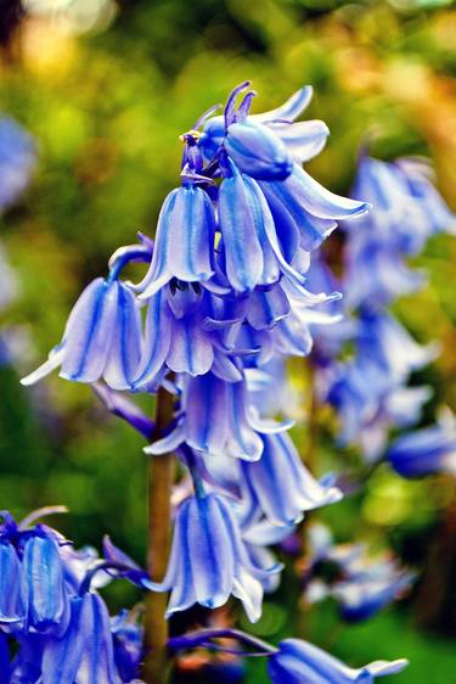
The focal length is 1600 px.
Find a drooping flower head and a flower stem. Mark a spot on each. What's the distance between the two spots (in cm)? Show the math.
Drooping flower head: at (321, 666), depth: about 26.1 cm
Flower stem: at (159, 548), depth: about 26.0 cm
Offset in the image plane: about 3.3 cm
Depth offset = 26.1 - 26.0 = 0.1 cm
Straight-line distance = sqrt(offset in the image plane^2 + depth offset^2) = sqrt(3.3^2 + 0.1^2) = 3.3 cm
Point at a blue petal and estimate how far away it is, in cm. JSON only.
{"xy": [238, 235], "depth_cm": 23.0}
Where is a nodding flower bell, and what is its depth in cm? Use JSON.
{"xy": [101, 331], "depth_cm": 24.5}
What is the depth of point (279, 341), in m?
0.253
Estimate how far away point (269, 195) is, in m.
0.238
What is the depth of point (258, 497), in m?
0.267
